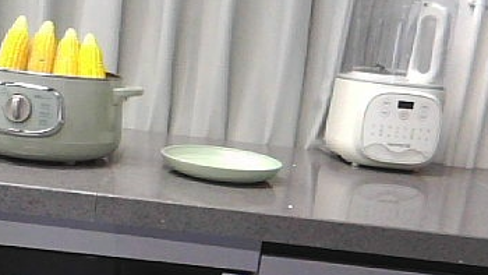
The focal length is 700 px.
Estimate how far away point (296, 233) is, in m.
0.917
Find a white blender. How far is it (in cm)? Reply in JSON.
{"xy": [384, 120], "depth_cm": 130.7}
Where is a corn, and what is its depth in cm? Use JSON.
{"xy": [14, 46], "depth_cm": 112.3}
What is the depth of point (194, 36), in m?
1.499
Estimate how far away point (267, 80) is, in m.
1.512
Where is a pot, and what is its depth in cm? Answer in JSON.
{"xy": [24, 113], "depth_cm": 98.6}
